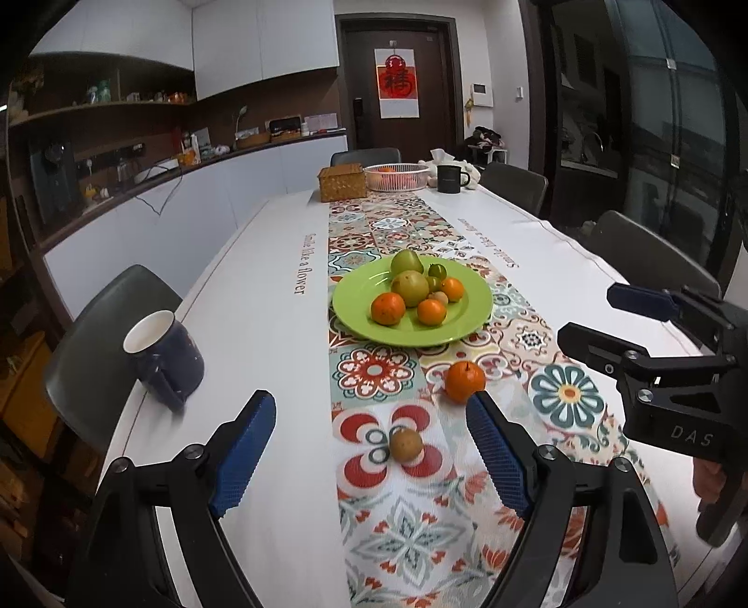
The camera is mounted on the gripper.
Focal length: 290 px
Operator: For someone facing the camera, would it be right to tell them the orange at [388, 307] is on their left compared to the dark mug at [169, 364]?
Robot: Yes.
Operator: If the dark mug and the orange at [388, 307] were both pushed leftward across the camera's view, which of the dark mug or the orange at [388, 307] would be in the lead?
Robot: The dark mug.
